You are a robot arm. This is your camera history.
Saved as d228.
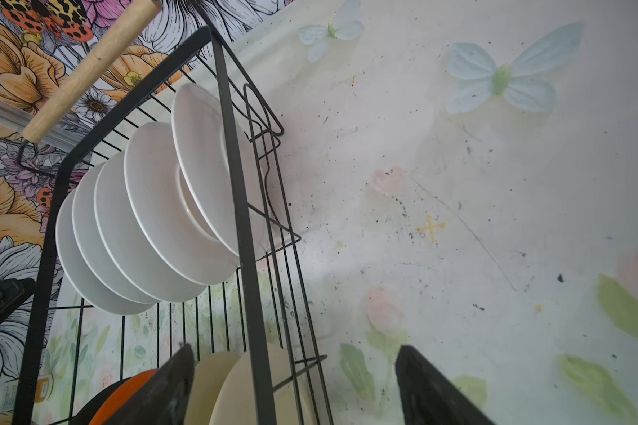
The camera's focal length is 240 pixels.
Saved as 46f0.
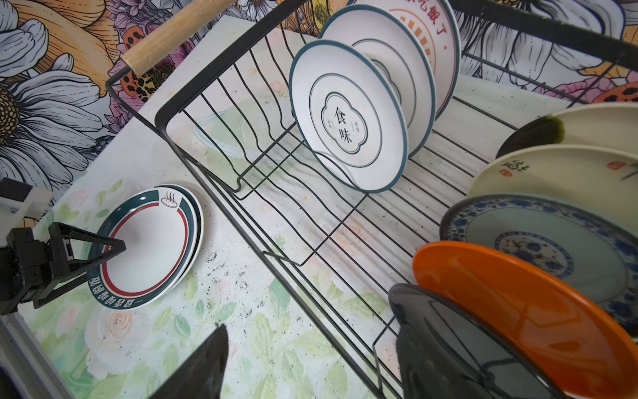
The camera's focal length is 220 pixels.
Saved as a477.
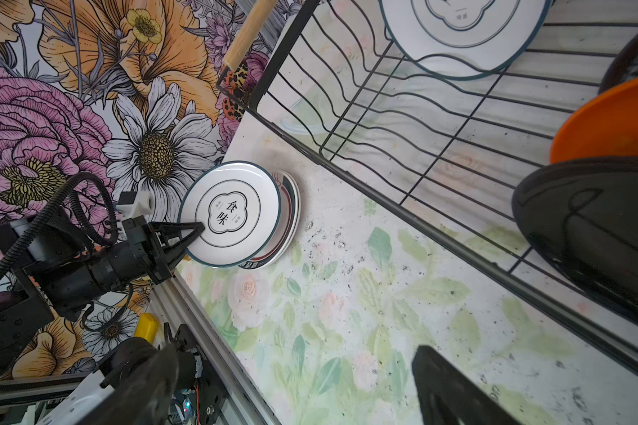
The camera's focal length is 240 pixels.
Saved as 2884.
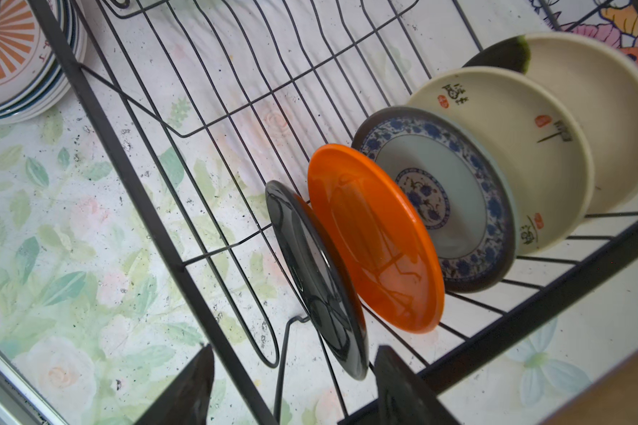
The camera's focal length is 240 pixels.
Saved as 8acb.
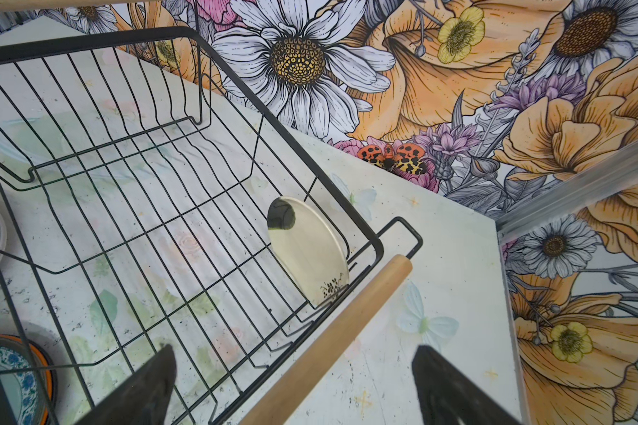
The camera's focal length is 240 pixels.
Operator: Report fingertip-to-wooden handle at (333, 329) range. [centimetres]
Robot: 8.3cm.
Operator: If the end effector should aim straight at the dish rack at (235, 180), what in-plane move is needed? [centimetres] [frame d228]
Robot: Shift it 4.0cm to the left and 3.5cm up.
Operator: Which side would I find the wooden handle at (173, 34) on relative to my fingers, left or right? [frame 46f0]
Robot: Left, no doubt.
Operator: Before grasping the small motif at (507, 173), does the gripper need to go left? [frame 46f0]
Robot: No.
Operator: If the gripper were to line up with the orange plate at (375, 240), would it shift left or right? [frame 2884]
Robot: The answer is right.
